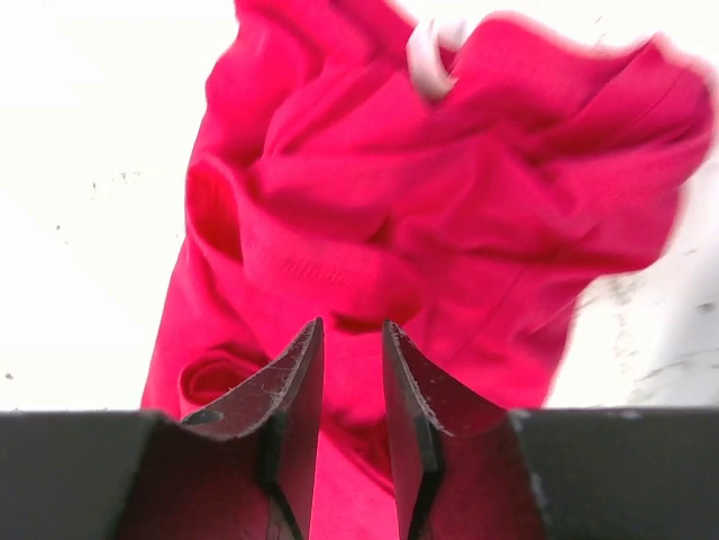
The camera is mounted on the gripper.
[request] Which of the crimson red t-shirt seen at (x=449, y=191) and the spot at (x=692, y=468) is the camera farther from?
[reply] The crimson red t-shirt seen at (x=449, y=191)
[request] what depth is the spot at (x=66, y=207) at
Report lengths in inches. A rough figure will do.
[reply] 9 inches
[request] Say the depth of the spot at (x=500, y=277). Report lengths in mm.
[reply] 196 millimeters
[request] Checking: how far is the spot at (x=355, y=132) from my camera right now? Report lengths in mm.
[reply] 187 millimeters
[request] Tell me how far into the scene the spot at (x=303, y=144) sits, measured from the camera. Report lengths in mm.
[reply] 190 millimeters
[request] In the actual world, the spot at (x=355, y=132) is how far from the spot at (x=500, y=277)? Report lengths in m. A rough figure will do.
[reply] 0.09 meters
